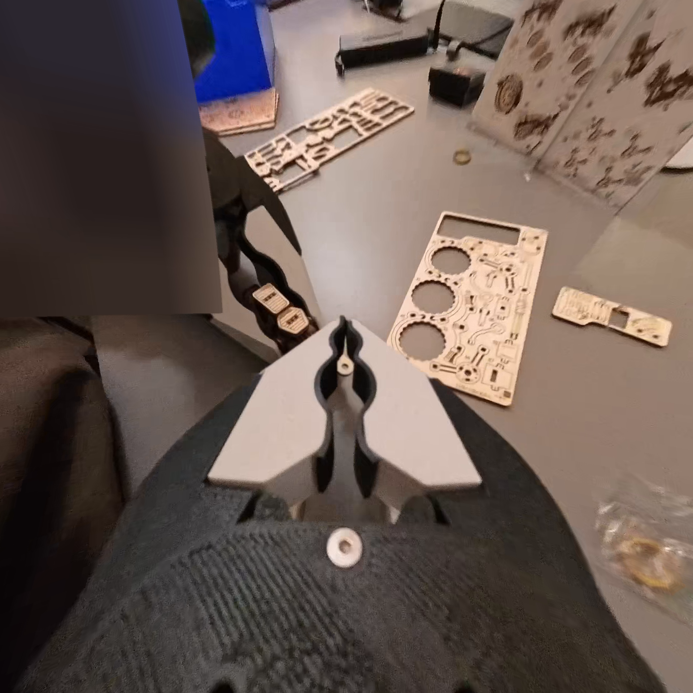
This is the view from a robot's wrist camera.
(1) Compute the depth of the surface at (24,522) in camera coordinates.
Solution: ~5.4 inches.
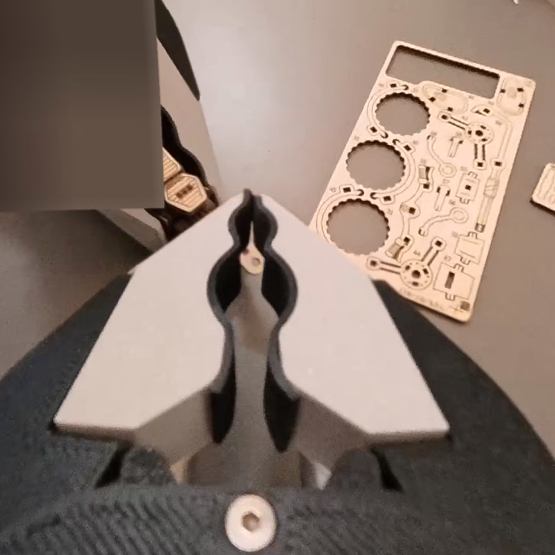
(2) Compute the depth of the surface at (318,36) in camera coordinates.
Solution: ~10.8 inches.
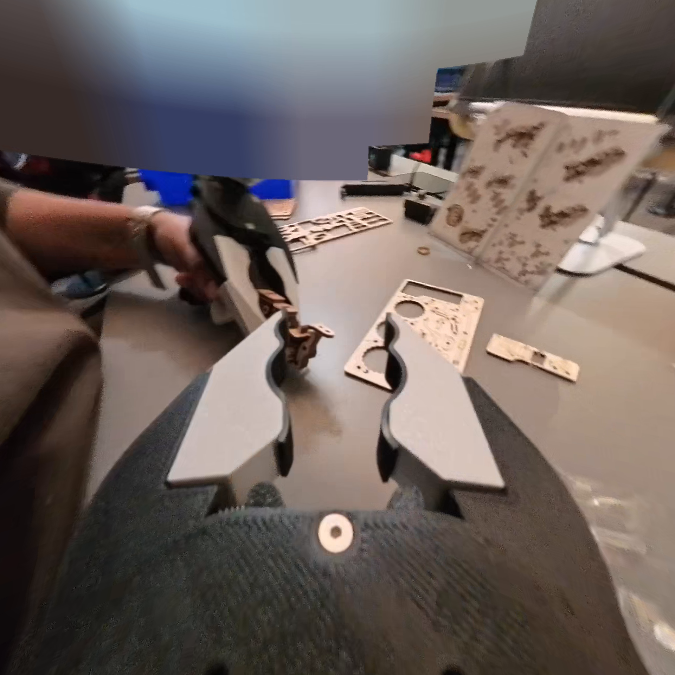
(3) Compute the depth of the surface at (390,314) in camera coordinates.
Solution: ~5.2 inches.
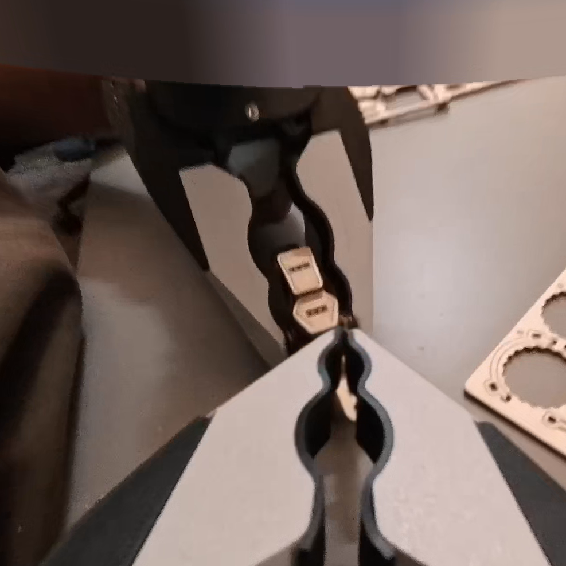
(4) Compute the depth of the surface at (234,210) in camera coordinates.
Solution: ~8.1 inches.
